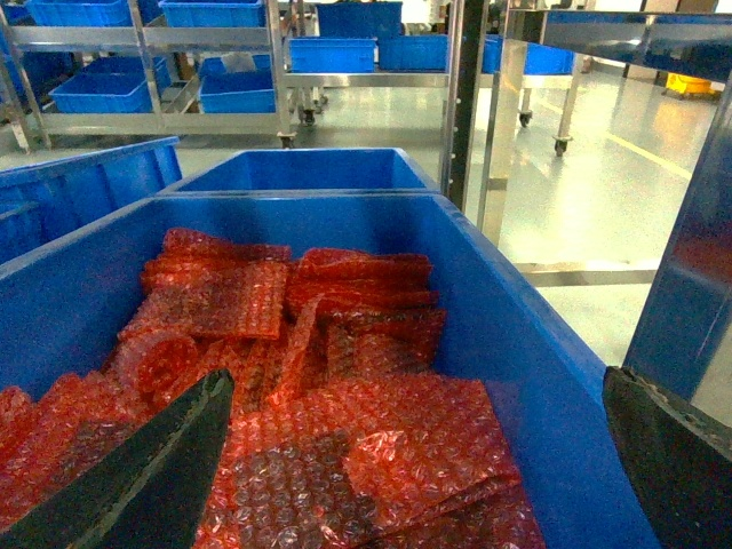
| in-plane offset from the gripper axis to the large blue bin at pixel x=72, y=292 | left: 25cm / down: 12cm |
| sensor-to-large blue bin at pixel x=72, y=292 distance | 36cm |
